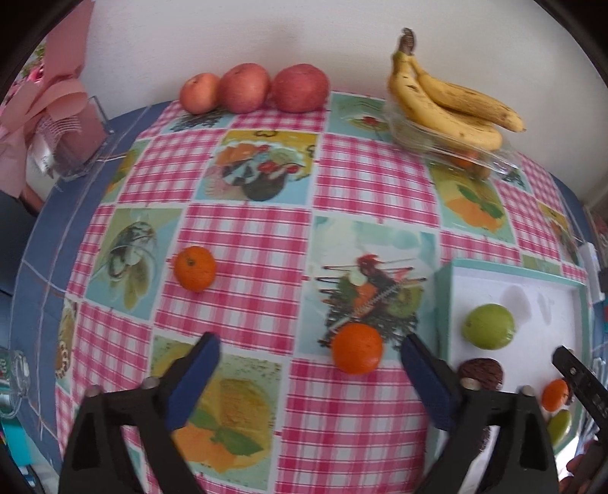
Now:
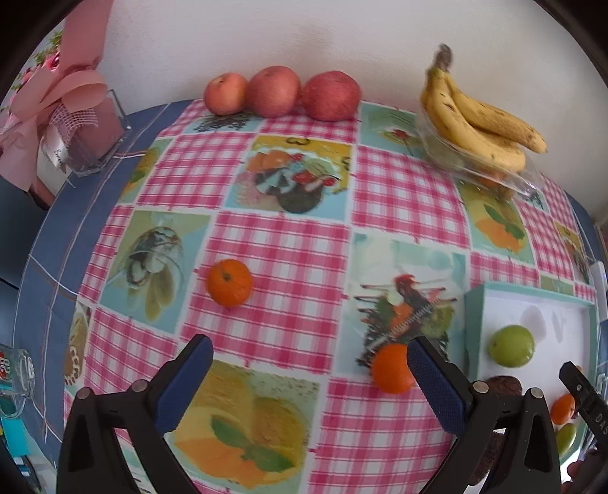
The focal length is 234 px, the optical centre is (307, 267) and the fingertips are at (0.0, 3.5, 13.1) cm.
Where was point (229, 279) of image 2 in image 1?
[193, 265]
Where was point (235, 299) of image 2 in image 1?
[199, 283]
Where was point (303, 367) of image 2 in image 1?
[265, 348]
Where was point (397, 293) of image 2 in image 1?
[360, 273]
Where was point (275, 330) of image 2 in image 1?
[238, 313]
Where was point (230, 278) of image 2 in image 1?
[194, 263]
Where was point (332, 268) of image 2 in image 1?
[293, 251]
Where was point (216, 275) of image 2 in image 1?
[181, 261]
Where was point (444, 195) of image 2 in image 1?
[412, 176]
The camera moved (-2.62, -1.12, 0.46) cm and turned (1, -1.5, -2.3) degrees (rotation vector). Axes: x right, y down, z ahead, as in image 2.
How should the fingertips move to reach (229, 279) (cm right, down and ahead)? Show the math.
Match in image 1: (193, 265)
Lens distortion: too large to triangulate
Depth ≈ 15.6 cm
Right of the camera ≈ -5.4 cm
Down from the camera ≈ 0.9 cm
From the fingertips = (right, down, depth) - fingertips = (-5.4, 0.9, 15.6) - (0.0, 3.5, 13.1) = (-5.4, -2.6, 2.5) cm
Between the fingers? no
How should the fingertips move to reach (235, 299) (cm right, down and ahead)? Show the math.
Match in image 1: (199, 283)
Lens distortion: too large to triangulate
Depth ≈ 15.9 cm
Right of the camera ≈ -5.1 cm
Down from the camera ≈ 2.3 cm
From the fingertips = (right, down, depth) - fingertips = (-5.1, 2.3, 15.9) - (0.0, 3.5, 13.1) = (-5.1, -1.2, 2.8) cm
Between the fingers? no
